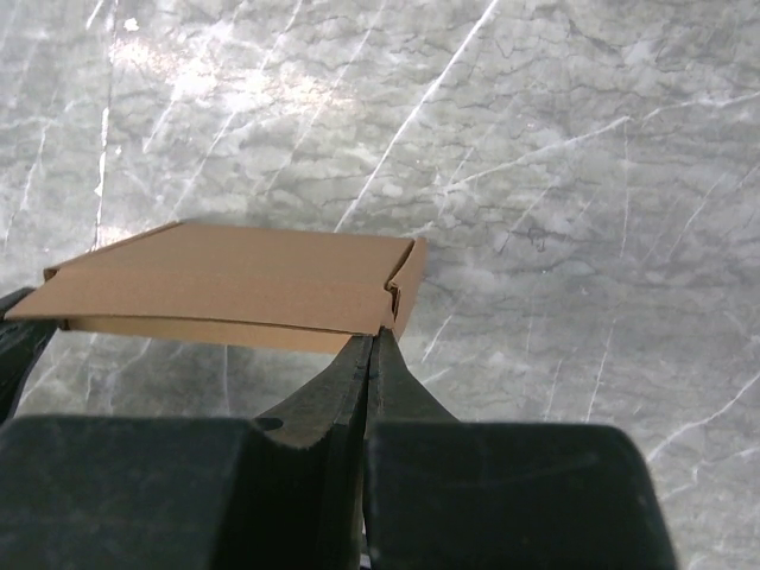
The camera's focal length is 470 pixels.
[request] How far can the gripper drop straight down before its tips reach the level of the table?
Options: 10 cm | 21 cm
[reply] 10 cm
